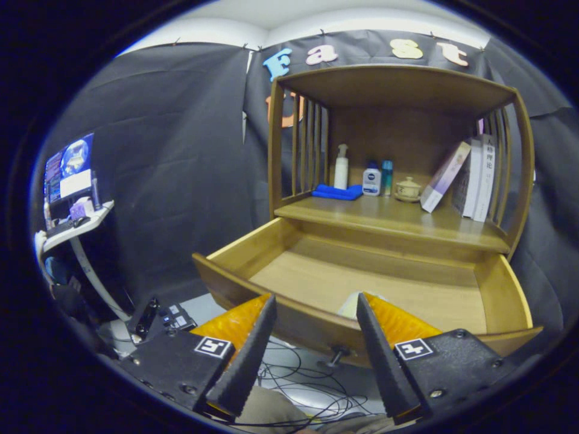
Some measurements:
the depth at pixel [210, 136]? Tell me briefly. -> Maybe 1.044 meters.
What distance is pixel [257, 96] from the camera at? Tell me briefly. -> 1.076 meters, roughly.
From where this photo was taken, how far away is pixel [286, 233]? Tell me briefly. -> Its depth is about 0.488 meters.
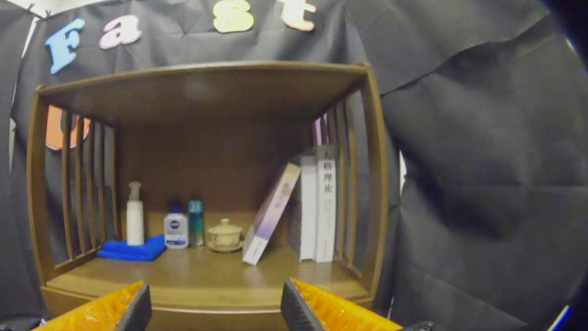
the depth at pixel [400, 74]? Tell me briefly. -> Maybe 0.947 meters.
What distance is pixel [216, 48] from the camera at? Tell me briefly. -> 1.095 meters, roughly.
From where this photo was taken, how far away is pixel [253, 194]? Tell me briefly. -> Its depth is about 0.674 meters.
